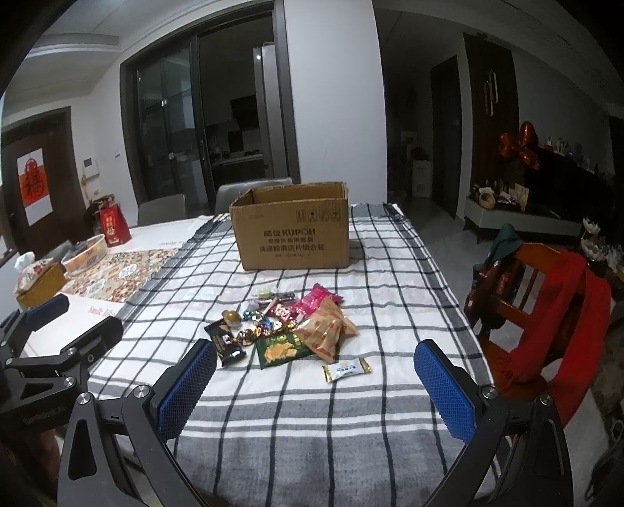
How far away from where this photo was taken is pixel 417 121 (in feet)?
9.726

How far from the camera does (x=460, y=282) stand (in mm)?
1558

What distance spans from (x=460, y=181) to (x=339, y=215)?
105.67 inches

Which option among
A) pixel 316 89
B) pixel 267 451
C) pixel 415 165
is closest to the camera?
pixel 267 451

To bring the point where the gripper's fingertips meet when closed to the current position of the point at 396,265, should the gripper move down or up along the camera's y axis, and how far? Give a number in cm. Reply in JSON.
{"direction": "up", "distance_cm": 4.3}

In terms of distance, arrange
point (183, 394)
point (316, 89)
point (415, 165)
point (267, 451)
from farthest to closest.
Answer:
point (415, 165)
point (316, 89)
point (267, 451)
point (183, 394)

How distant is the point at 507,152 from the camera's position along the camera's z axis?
167.8 centimetres

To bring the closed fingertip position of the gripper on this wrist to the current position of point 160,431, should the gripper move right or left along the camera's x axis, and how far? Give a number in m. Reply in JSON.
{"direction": "left", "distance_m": 0.051}

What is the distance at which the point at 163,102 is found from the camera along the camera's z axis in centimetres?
133.4

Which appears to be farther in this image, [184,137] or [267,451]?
[184,137]

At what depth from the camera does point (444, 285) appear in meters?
0.409

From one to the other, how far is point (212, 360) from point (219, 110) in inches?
164.46

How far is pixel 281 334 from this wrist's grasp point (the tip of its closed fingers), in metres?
0.224

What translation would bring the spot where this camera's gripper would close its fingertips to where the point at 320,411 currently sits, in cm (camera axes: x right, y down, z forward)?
(0.4, 12.7, 11.3)

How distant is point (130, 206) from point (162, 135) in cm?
75.9

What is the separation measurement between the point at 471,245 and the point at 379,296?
2160mm

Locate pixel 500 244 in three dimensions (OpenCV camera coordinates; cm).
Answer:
(45.4, -6.0, 46.3)

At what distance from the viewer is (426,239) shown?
7.107 feet

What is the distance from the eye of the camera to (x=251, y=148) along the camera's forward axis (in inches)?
139.28

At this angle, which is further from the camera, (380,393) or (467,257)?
(467,257)

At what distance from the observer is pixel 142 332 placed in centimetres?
36.3

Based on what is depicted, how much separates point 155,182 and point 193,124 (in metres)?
0.670

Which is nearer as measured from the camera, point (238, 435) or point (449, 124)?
point (238, 435)

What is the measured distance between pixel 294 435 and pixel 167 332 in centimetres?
29.1

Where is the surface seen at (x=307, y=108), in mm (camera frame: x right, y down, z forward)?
(-51, -1028, 1299)

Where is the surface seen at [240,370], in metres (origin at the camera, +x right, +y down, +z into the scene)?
(-0.103, 0.139, 0.298)

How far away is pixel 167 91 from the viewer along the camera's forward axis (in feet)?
4.207
